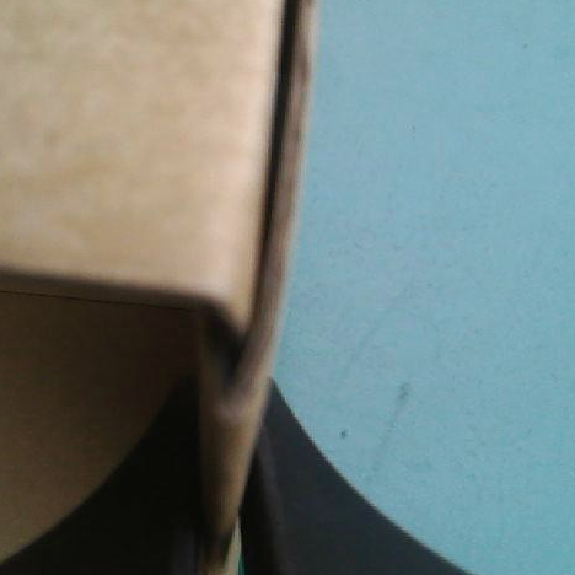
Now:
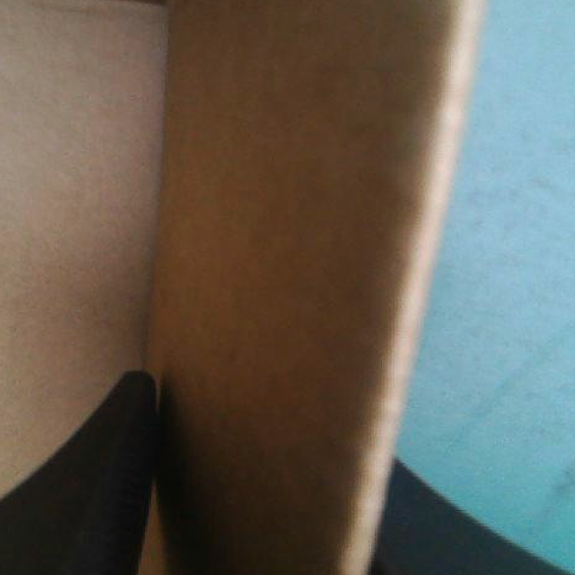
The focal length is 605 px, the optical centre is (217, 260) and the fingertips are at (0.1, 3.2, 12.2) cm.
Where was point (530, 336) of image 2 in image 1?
[368, 317]
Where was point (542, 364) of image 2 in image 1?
[376, 331]
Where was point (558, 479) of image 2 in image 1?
[398, 392]
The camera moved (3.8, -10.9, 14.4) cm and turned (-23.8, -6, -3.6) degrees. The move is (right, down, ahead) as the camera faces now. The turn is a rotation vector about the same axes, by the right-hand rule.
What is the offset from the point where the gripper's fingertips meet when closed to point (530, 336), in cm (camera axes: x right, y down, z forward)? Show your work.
In image 1: (368, 317)
Lens distortion: small
Corrected for the turn = (368, 317) rotated by (23.8, 6, 3.6) degrees = (451, 69)
Parallax in y = 69 - 336 = -267 px
Pixels from centre = 69 - 260 = -191 px
Depth = (focal length · move down - pixels from centre · move ahead) / parallax = (605 · (-10.9) - (-191) · 14.4) / (-267) = (-6594.5 - (-2750.4)) / (-267) = -3844.1 / (-267) = 14.4 cm
Right of the camera = (x - centre x) · depth / focal length = (530 - 217) · 14.4 / 605 = 7.4 cm
Down from the camera = (y - centre y) · depth / focal length = (336 - 260) · 14.4 / 605 = 1.8 cm
Offset = (right, down, depth) - fingertips = (7.4, 1.8, 14.4) - (0.1, 3.2, 12.2) = (7.3, -1.4, 2.2) cm
Between the fingers? no
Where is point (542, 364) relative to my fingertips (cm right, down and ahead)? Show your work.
In image 1: (376, 331)
Lens distortion: small
Corrected for the turn = (376, 331) rotated by (23.8, 6, 3.6) degrees = (457, 85)
Parallax in y = 85 - 364 = -279 px
Pixels from centre = 85 - 260 = -175 px
Depth = (focal length · move down - pixels from centre · move ahead) / parallax = (605 · (-10.9) - (-175) · 14.4) / (-279) = (-6594.5 - (-2520)) / (-279) = -4074.5 / (-279) = 14.6 cm
Right of the camera = (x - centre x) · depth / focal length = (542 - 217) · 14.6 / 605 = 7.8 cm
Down from the camera = (y - centre y) · depth / focal length = (364 - 260) · 14.6 / 605 = 2.5 cm
Offset = (right, down, depth) - fingertips = (7.8, 2.5, 14.6) - (0.1, 3.2, 12.2) = (7.7, -0.7, 2.4) cm
Between the fingers? no
